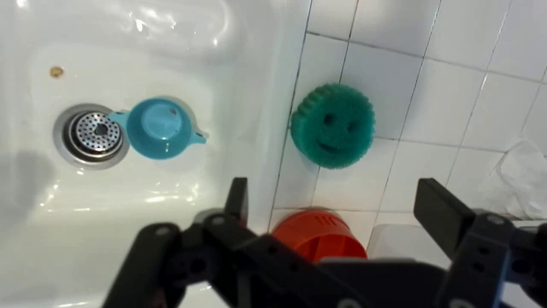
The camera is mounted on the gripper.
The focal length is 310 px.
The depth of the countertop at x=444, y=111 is 0.435 m.
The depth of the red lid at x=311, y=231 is 0.372 m.
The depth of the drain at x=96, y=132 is 0.512 m.
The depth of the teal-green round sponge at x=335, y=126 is 0.355 m.
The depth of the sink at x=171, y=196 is 0.578 m.
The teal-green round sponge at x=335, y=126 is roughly 0.097 m across.
